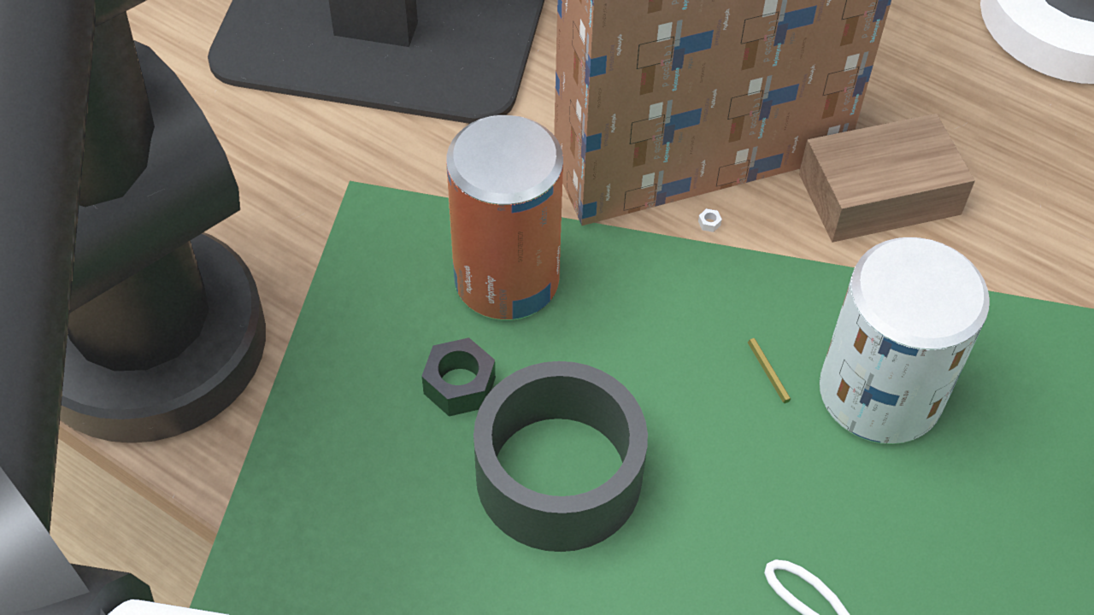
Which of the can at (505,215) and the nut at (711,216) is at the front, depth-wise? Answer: The can
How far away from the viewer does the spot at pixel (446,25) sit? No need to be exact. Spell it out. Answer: One hundred two centimetres
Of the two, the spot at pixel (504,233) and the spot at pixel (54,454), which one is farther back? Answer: The spot at pixel (504,233)
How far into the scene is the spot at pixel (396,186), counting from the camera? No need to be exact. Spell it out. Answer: Ninety-five centimetres
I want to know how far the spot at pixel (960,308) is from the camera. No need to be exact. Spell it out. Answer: Seventy-six centimetres
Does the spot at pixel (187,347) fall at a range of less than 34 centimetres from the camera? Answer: No
